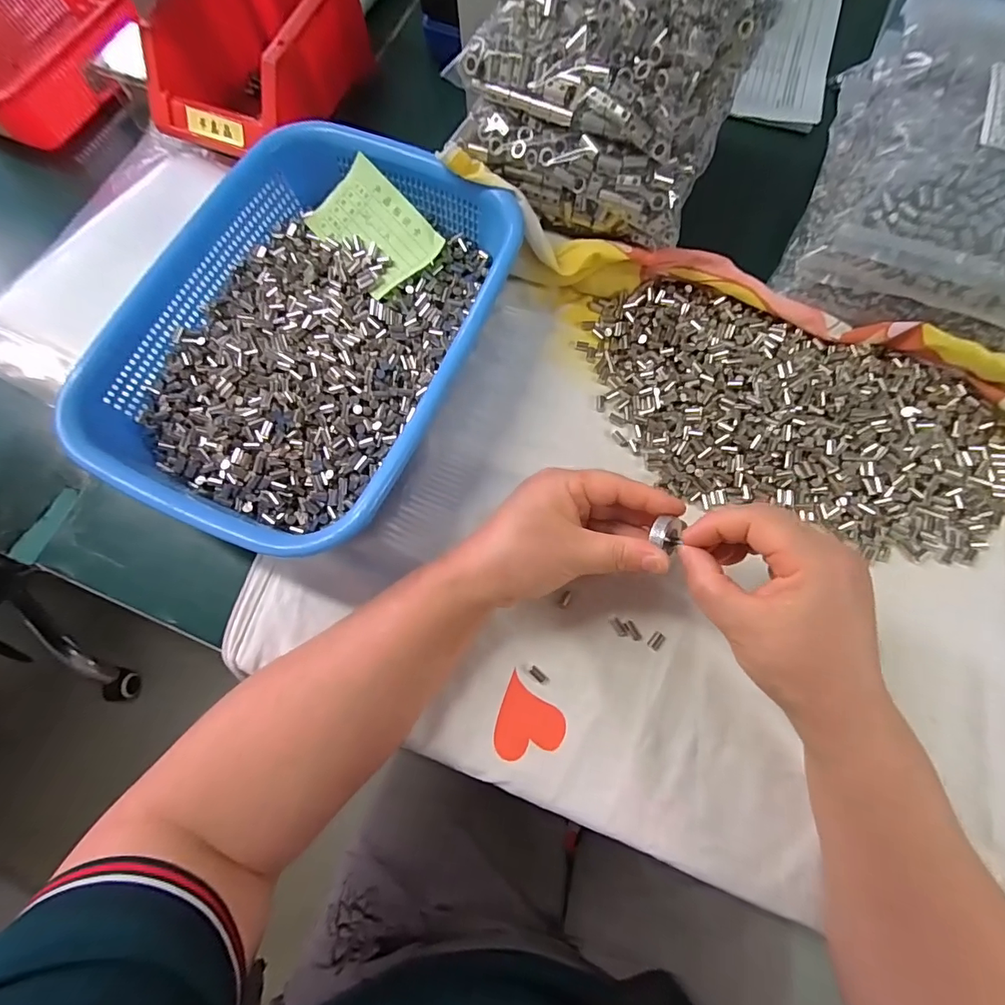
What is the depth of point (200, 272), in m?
0.287
